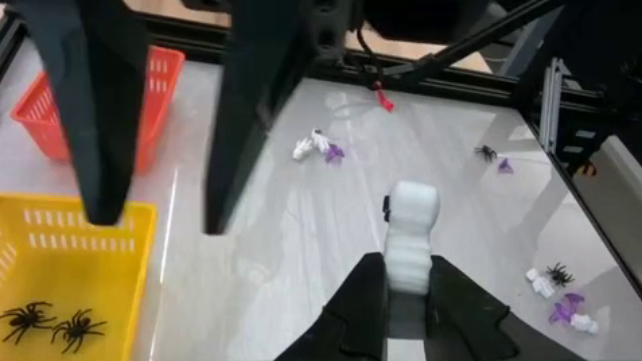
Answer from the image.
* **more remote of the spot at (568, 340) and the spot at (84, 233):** spot at (568, 340)
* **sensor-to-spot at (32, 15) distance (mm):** 119
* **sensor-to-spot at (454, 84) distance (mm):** 712
